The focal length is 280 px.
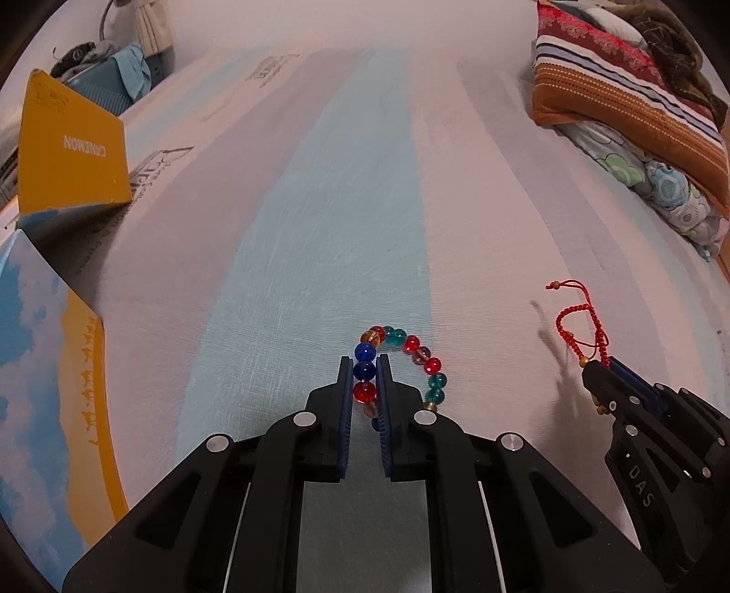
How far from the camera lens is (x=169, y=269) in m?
0.19

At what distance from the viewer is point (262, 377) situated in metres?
0.15

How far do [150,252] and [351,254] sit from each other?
0.19 m

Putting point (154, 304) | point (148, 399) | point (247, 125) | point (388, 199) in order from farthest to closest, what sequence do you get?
point (247, 125) > point (388, 199) > point (154, 304) > point (148, 399)

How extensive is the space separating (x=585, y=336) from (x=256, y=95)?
68.5 cm

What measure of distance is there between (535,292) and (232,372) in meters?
0.23

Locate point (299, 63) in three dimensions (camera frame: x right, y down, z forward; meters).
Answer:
(-0.176, -0.656, 0.559)

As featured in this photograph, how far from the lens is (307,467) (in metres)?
0.06

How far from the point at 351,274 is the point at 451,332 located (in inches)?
3.11

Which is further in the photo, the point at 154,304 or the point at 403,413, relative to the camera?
the point at 154,304

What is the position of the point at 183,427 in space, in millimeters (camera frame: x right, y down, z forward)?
(-106, 76, 129)

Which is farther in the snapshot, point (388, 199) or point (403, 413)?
point (388, 199)

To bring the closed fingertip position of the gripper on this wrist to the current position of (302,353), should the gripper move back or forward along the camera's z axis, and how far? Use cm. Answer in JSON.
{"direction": "forward", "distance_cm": 3.1}

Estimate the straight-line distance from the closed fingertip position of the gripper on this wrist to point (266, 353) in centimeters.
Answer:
6.5

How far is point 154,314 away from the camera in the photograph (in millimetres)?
167

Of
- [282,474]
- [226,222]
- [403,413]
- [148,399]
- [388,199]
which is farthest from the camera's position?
[388,199]

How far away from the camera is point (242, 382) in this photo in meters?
0.15

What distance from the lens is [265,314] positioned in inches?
6.89

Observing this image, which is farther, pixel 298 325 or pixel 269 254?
pixel 269 254

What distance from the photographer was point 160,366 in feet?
0.48

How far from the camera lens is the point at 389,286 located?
0.19 meters

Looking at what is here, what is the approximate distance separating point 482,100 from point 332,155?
0.49 metres

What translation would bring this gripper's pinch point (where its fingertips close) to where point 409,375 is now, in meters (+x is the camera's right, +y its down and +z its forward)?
(0.027, 0.009, 0.027)

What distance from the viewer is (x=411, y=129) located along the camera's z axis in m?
0.36

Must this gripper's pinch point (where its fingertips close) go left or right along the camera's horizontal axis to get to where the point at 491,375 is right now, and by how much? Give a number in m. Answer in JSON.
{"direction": "right", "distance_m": 0.081}

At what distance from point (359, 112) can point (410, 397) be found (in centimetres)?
44.8

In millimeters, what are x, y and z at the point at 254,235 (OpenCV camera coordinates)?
(-89, -53, 214)
